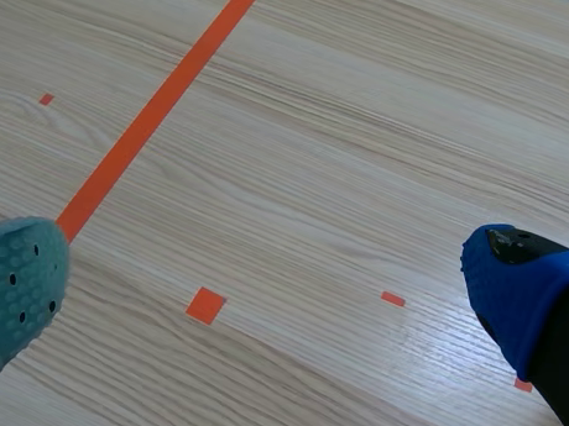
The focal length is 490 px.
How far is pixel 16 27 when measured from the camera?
1.388 ft

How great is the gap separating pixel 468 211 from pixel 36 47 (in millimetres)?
371

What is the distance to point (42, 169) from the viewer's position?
0.358 meters

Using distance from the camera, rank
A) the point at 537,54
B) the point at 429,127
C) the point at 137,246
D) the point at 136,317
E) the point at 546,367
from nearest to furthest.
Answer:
the point at 546,367 → the point at 136,317 → the point at 137,246 → the point at 429,127 → the point at 537,54

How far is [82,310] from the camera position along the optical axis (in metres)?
0.311

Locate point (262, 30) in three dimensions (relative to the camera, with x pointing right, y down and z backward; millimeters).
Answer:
(-18, -157, -419)

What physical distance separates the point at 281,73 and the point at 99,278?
8.27 inches

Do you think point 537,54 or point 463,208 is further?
point 537,54

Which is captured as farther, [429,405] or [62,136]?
[62,136]

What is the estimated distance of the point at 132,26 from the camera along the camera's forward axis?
0.422 metres

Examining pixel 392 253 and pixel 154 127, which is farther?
pixel 154 127

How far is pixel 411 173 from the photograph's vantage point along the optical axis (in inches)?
13.89

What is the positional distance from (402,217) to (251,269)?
11.1 cm

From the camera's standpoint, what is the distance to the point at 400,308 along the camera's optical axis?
12.12 inches

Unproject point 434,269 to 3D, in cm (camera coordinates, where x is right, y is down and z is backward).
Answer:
(10.1, 3.8, -31.9)

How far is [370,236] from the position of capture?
1.085ft

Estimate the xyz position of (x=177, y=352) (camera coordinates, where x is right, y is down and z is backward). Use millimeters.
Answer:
(-65, 86, -298)

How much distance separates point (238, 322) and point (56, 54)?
275mm

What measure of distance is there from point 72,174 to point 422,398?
0.927 feet

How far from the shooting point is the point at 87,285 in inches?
12.53

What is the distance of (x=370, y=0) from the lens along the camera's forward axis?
434 millimetres

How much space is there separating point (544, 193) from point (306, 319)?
19.8 cm

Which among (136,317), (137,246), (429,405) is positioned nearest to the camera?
(429,405)
